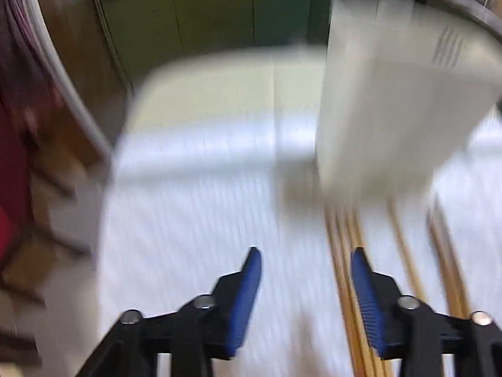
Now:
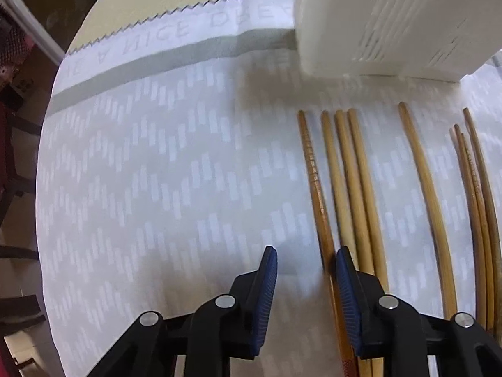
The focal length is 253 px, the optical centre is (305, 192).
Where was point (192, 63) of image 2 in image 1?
[243, 169]
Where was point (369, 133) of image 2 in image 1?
[367, 225]
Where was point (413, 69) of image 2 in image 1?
[398, 176]
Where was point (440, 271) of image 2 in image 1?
hidden
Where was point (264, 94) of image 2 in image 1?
[298, 199]
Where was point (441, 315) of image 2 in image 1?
hidden
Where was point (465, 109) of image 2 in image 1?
[436, 198]
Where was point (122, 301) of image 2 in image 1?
hidden
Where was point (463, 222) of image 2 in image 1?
[435, 281]
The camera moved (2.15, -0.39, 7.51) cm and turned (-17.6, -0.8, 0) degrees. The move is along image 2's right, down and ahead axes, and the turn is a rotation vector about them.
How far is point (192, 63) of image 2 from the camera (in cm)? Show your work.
Same point in image 1: (243, 169)
Lens distortion: too large to triangulate
Depth ≈ 14.5 cm
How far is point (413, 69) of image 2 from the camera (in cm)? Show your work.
Same point in image 1: (398, 176)
Lens distortion: too large to triangulate
Depth ≈ 14.5 cm
